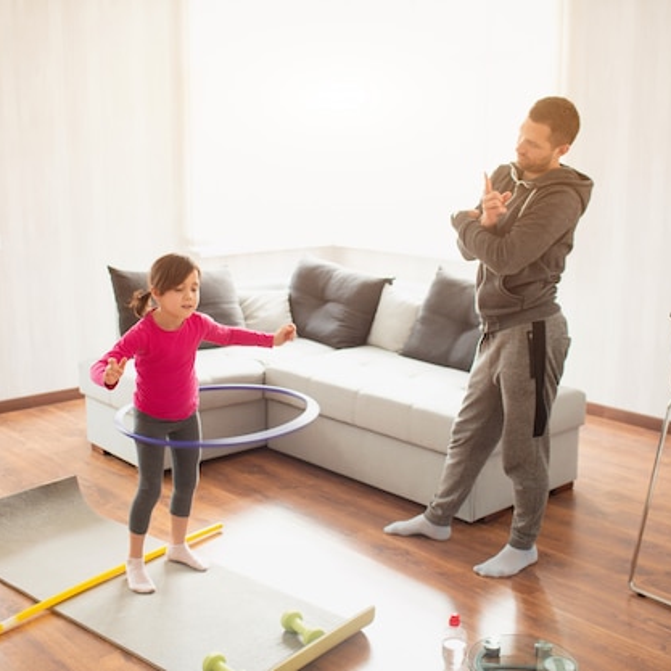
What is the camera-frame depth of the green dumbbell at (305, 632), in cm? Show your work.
Opposite edges: (283, 614), (316, 639)
Physical size across the view ~ 13.7 cm
Size in pixels = sqrt((316 - 283)**2 + (639 - 614)**2) = 41 px
Focal length ~ 990 px
Distance from the camera = focal length * physical size / size in pixels = 990 * 13.7 / 41 = 330.8 cm
